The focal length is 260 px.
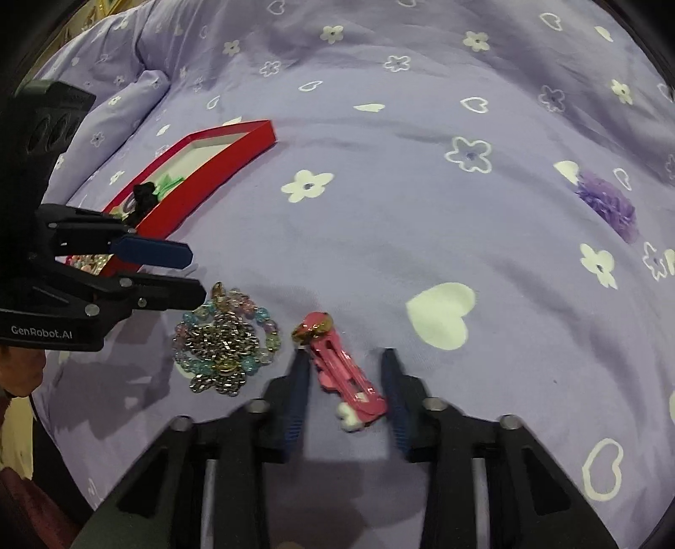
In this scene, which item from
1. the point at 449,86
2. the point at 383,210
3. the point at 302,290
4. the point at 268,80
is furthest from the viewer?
the point at 268,80

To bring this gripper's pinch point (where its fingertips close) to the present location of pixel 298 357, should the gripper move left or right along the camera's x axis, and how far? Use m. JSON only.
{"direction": "left", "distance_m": 0.021}

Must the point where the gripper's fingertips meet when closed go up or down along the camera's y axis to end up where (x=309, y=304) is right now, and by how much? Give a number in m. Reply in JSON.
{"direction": "up", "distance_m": 0.028}

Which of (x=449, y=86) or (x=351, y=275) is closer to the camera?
(x=351, y=275)

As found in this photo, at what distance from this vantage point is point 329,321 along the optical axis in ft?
0.410

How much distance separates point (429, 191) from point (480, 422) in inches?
6.23

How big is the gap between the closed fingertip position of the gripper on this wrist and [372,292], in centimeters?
4.0

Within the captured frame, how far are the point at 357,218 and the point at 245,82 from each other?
0.443 metres

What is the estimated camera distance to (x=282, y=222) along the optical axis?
7.09 inches

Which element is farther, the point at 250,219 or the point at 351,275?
the point at 250,219

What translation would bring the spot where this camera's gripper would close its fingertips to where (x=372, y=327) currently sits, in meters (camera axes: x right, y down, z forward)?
(0.014, -0.017, 0.001)

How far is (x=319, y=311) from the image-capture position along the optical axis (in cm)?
13.9

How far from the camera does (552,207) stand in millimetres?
151

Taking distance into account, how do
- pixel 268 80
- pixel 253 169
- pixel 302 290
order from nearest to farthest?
pixel 302 290 < pixel 253 169 < pixel 268 80

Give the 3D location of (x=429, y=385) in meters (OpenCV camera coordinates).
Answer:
(0.040, 0.045, 0.111)

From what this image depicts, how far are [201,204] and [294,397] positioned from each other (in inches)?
8.31

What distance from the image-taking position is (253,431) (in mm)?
67

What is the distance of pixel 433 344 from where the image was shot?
0.397ft

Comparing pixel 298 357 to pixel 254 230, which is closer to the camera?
pixel 298 357

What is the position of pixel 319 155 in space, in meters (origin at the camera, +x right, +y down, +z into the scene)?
(-0.023, -0.127, 0.221)

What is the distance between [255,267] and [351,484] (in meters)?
0.135

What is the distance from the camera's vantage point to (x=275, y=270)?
0.157 meters

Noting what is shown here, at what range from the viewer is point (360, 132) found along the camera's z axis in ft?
0.749

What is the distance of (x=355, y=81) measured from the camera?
29.1 centimetres

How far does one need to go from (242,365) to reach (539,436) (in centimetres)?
15.6

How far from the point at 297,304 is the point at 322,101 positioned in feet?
0.958

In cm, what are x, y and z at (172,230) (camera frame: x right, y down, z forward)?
(-15.6, -5.4, 19.6)
